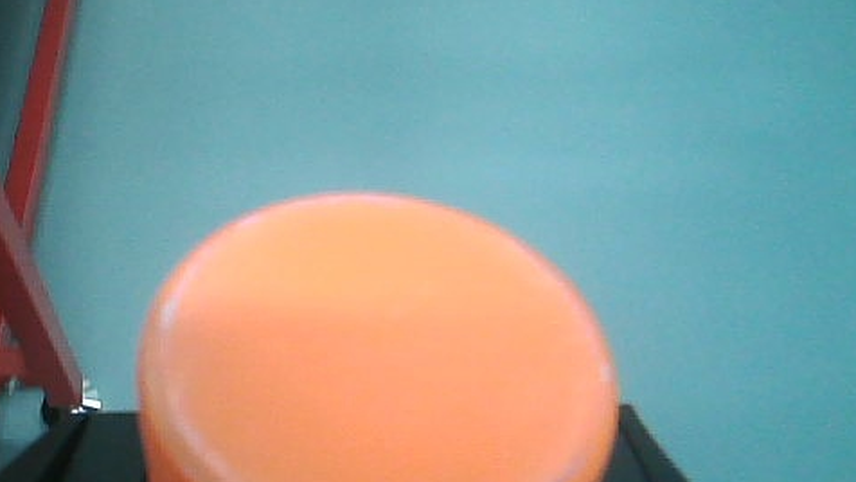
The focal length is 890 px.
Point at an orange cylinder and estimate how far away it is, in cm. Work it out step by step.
Pixel: (374, 362)
Endpoints: (142, 438), (615, 438)
Apparent span = 615 − 142 = 473 px
Real span ≈ 5.0 cm
Distance = focal length × real span ÷ apparent span = 890 × 5.0 ÷ 473 = 9.4 cm
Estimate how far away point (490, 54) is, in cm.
161.8
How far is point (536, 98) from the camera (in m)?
1.56
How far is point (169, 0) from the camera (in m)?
1.72
